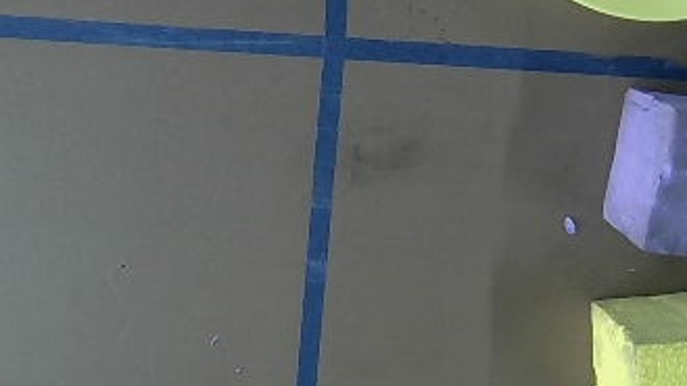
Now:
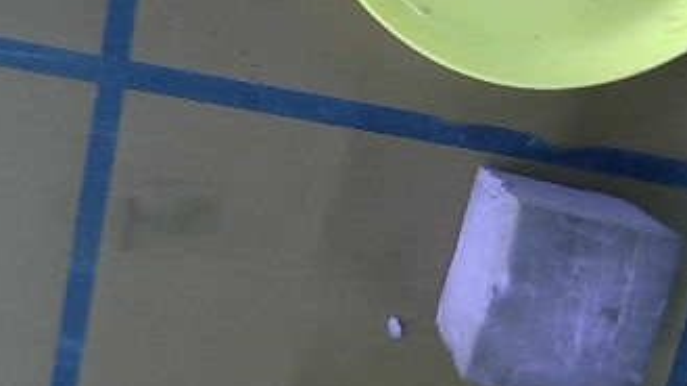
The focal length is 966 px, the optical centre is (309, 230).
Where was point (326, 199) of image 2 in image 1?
[507, 128]
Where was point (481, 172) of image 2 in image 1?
[630, 92]
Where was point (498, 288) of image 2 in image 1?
[663, 176]
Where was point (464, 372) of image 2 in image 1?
[642, 245]
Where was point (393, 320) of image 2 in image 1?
[568, 219]
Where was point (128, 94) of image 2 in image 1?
[347, 64]
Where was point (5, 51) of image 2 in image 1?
[252, 41]
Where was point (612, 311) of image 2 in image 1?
out of view
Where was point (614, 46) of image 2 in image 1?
out of view
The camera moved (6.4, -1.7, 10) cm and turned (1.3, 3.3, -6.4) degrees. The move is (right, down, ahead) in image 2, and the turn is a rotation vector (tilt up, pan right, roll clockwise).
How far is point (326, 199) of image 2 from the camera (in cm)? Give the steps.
In image 1: (507, 128)
Lens distortion: small
Without the rotation = (507, 128) rotated by (-1.3, -3.3, 6.4) degrees = (458, 170)
Shift in x = 458 − 326 = 132 px
Pixels from centre = 458 − 309 = 149 px
Depth = (focal length × move right − pixels from centre × move ahead) ÷ shift = (966 × 6.4 − 149 × 10) ÷ 132 = (6182.4 − 1490) ÷ 132 = 4692.4 ÷ 132 = 35.5 cm
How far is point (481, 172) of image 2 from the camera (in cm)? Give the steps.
In image 1: (630, 92)
Lens distortion: small
Without the rotation = (630, 92) rotated by (-1.3, -3.3, 6.4) degrees = (580, 149)
Shift in x = 580 − 481 = 99 px
Pixels from centre = 580 − 309 = 271 px
Depth = (focal length × move right − pixels from centre × move ahead) ÷ shift = (966 × 6.4 − 271 × 10) ÷ 99 = (6182.4 − 2710) ÷ 99 = 3472.4 ÷ 99 = 35.1 cm
